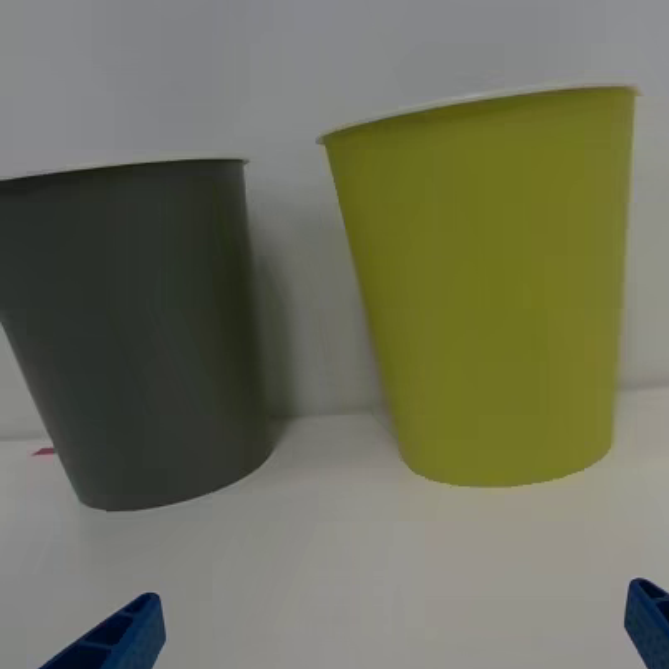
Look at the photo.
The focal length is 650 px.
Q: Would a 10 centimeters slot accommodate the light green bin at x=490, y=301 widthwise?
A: No.
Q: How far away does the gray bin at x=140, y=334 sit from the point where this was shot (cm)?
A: 42.5
